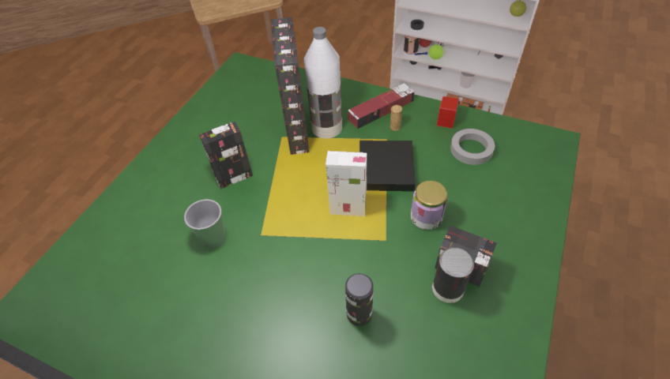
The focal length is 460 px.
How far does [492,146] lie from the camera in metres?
1.21

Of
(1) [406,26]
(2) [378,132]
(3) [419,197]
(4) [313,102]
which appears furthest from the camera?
(1) [406,26]

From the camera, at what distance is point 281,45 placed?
1066 millimetres

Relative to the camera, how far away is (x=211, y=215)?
1072mm

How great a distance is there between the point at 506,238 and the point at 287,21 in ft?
2.42

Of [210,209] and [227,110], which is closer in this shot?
[210,209]

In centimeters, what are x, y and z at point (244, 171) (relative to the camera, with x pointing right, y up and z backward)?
(-23.4, 4.6, -118.1)

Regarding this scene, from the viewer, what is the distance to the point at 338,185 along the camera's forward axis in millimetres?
1026

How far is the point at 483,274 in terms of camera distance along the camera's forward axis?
36.98 inches

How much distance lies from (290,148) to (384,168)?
0.26 m

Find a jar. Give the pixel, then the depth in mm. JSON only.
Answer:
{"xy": [428, 204], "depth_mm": 1004}

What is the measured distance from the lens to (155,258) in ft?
3.48

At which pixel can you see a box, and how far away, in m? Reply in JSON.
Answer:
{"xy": [389, 165], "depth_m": 1.171}

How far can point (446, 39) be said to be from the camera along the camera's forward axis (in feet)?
6.92

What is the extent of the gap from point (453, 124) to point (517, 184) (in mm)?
246

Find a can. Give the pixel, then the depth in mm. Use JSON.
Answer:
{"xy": [452, 275], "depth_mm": 870}

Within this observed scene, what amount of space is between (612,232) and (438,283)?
135.2 cm

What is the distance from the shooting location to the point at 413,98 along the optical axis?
1.36m

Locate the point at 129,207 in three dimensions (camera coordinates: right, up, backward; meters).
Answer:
(-0.523, -0.045, -1.160)

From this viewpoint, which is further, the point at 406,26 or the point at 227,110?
the point at 406,26
